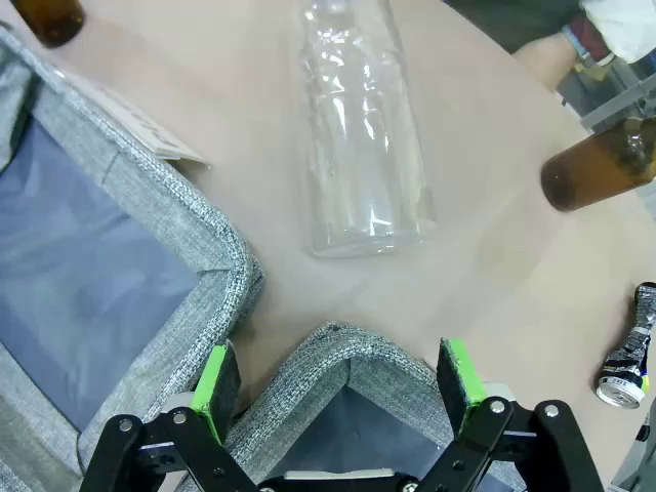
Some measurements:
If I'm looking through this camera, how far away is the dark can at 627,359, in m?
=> That's 0.26 metres.
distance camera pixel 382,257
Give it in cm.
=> About 27 centimetres.
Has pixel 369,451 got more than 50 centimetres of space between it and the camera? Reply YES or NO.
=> NO.
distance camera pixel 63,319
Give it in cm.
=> Roughly 22 centimetres from the viewpoint.
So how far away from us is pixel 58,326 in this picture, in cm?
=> It's roughly 22 centimetres from the lens.
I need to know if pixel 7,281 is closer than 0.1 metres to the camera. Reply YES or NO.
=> NO.
